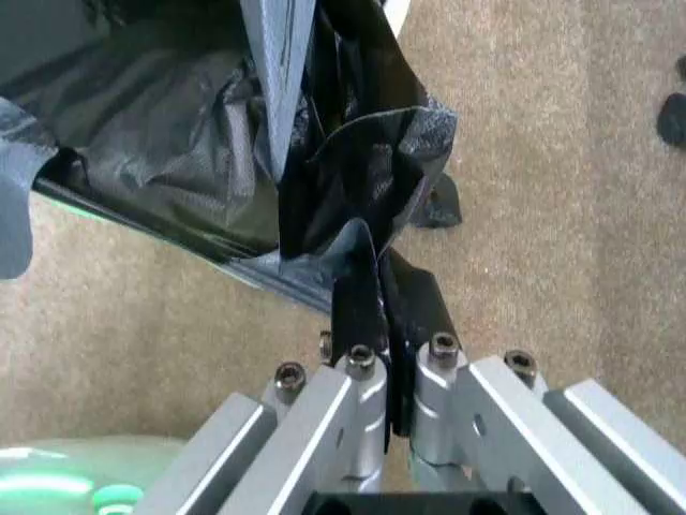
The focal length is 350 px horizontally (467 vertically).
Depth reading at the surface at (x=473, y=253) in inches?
16.0
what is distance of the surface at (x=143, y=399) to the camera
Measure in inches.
15.6
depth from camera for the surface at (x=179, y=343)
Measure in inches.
16.0
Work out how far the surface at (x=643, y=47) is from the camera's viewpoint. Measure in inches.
17.4
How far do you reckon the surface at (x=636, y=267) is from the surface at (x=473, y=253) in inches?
7.1
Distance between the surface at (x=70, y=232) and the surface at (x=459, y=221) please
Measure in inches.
19.2
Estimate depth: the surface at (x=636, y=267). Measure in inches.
15.3
